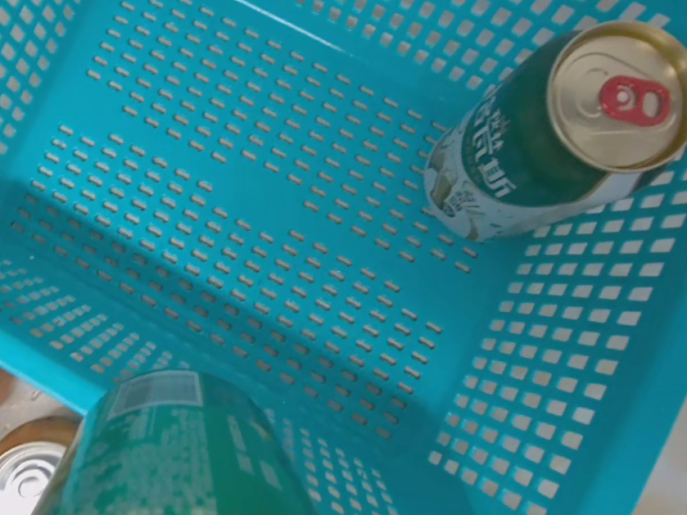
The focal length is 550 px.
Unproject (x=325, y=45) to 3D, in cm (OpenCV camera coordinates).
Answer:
(-1.4, -11.7, 34.3)

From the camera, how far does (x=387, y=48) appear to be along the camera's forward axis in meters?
0.337

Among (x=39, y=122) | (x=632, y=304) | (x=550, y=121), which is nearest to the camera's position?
(x=550, y=121)

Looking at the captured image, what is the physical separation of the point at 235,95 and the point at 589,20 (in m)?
0.170

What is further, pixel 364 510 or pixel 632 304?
pixel 632 304

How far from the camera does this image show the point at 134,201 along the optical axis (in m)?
0.309

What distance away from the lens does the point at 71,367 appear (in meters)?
0.200

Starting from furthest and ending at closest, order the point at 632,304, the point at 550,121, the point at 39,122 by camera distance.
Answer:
the point at 39,122 → the point at 632,304 → the point at 550,121

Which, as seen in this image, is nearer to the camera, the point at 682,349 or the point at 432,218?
the point at 682,349

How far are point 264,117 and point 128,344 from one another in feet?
0.495

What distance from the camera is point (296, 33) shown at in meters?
0.340

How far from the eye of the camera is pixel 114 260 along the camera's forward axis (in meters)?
0.304

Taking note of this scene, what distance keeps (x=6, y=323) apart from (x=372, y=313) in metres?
0.204

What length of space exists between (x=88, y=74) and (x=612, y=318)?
291 millimetres

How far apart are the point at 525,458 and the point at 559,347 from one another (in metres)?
0.050

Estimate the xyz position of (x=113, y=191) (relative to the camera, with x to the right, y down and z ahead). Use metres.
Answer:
(-0.136, -0.037, 0.308)

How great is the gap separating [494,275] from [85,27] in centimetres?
27.4

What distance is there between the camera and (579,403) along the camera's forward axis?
265 millimetres

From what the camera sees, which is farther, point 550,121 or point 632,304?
point 632,304

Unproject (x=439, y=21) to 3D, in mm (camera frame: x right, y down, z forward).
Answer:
(44, -114, 322)

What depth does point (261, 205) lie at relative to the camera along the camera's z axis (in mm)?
326

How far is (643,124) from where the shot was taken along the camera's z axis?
0.247 m

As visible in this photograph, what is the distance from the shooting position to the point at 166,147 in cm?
31.6
